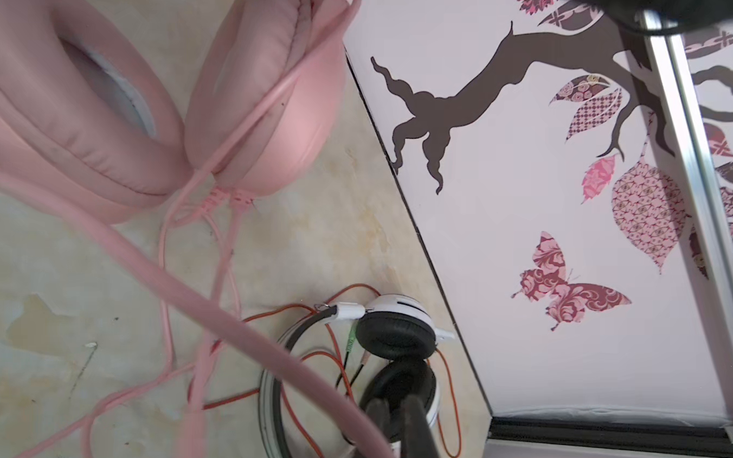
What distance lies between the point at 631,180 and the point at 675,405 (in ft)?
1.291

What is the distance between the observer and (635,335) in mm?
596

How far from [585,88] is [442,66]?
219 mm

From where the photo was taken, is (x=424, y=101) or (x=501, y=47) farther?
(x=424, y=101)

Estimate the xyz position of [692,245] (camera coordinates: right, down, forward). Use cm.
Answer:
(47.8, 2.3, 49.9)

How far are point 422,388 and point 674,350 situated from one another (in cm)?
46.9

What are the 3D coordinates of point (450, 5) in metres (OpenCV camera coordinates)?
(0.131, -0.324, 0.538)

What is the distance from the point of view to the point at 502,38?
523 mm

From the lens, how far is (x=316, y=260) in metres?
0.465

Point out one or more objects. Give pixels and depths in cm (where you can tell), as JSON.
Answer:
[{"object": "thin pink cable", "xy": [250, 333]}, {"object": "pale pink padded over-ear headset", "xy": [18, 70], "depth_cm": 15.5}]

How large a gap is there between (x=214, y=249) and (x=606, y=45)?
544 mm

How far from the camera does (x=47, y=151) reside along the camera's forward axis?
0.163 m

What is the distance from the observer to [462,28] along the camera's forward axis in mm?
543

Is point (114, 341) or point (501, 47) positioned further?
point (501, 47)

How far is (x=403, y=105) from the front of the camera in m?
0.639

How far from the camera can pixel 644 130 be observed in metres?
0.476

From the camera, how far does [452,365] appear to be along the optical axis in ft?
2.173

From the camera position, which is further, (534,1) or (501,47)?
(501,47)
